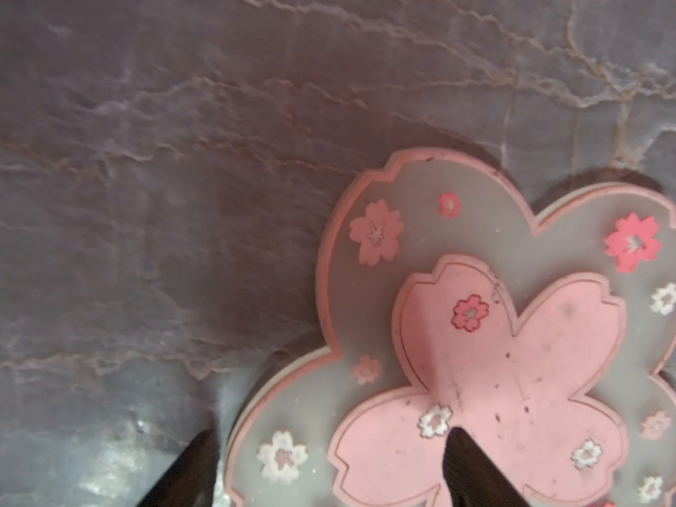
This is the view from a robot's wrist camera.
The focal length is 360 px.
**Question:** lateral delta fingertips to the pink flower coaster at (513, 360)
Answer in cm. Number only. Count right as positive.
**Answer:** 5.6

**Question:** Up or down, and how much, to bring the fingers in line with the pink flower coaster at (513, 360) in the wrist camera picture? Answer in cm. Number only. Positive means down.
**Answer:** -1.0

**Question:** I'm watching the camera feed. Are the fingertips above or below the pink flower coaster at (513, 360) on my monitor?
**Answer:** below

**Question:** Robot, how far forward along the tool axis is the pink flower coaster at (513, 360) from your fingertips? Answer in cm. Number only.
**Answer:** 2.0

